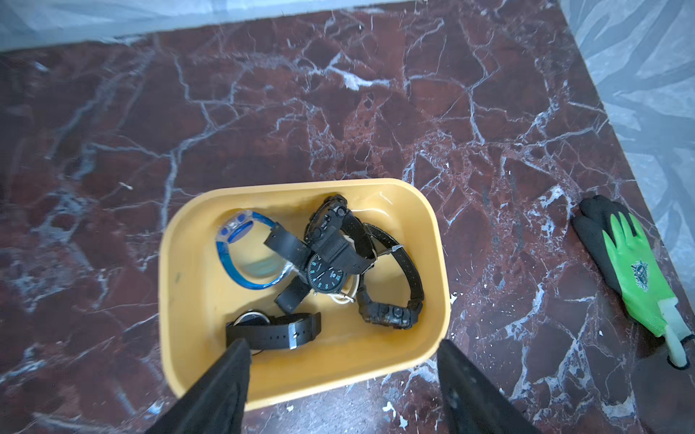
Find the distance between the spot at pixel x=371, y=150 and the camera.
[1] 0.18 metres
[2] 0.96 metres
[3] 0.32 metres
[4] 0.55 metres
[3] 0.32 metres
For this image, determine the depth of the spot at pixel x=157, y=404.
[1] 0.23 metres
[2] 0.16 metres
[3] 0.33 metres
[1] 0.23 metres
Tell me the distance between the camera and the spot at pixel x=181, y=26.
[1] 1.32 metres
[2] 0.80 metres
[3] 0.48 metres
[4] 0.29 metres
[4] 0.29 metres
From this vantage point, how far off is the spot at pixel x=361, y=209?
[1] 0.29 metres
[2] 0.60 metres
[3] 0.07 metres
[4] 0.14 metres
[1] 0.29 metres
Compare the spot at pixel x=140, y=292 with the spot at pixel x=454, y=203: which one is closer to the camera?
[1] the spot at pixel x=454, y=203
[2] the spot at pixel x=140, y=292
[2] the spot at pixel x=140, y=292
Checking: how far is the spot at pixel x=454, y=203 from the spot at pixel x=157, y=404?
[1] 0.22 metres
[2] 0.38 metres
[2] 0.38 metres
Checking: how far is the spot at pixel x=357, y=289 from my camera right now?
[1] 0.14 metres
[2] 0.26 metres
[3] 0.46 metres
[2] 0.26 metres
